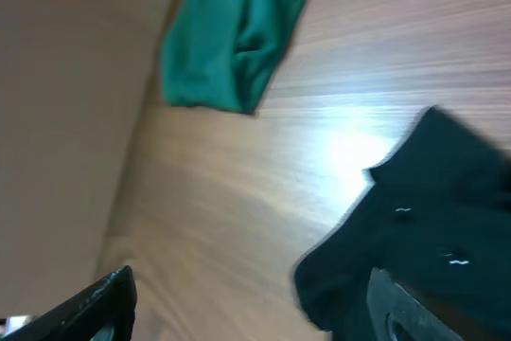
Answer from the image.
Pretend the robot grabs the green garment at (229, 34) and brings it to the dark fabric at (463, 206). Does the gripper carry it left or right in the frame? right
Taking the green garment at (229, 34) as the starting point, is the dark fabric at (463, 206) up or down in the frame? down
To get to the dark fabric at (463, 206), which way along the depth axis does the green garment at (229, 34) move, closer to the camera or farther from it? closer
